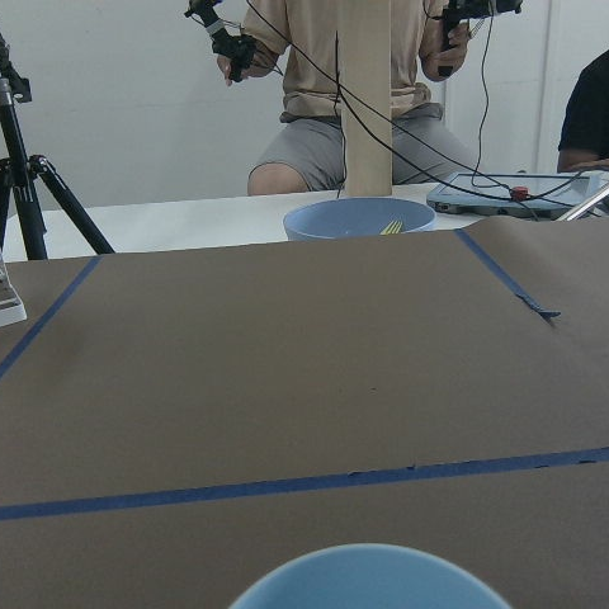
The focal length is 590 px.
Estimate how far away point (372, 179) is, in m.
1.223
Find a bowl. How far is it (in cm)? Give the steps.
Location: (354, 216)
Edge pixels: (283, 223), (433, 209)
Apparent size = sqrt((433 - 283)^2 + (223 - 209)^2) = 151 px
Actual size: about 19.8 cm
Distance from the camera = focal length * actual size / apparent size = 590 * 19.8 / 151 = 77.4 cm
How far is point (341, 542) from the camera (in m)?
0.261
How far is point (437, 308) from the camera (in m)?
0.478
